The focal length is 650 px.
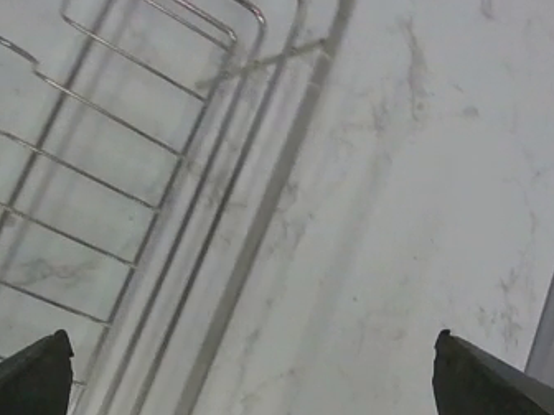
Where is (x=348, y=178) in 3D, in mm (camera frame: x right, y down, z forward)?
(43, -17, 390)

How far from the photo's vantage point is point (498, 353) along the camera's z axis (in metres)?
0.431

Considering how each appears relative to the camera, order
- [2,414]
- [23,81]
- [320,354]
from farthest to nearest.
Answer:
[320,354] → [23,81] → [2,414]

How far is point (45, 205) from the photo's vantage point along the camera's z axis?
31.0cm

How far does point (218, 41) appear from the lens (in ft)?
1.182

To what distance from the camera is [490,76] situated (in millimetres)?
450

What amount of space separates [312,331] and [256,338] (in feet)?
0.117

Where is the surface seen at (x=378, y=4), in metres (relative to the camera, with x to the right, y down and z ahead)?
(0.063, -0.125, 0.413)

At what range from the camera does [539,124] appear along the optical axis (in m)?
0.467

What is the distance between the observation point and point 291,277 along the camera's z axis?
0.367m

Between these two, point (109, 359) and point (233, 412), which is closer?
point (109, 359)

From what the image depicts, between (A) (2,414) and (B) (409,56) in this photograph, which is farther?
(B) (409,56)

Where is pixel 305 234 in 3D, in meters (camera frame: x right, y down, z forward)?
(0.016, 0.016, 0.374)

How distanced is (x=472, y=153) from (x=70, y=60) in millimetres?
261

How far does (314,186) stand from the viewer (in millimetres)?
379

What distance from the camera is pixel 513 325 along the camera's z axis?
0.440 metres

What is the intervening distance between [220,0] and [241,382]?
0.211m

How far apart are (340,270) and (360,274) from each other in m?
0.014

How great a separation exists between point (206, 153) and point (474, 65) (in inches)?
8.04

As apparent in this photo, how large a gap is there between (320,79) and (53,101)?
0.153 meters

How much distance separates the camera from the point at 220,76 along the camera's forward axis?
359 mm

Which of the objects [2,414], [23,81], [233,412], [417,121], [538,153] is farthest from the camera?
[538,153]

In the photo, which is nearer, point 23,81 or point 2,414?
point 2,414
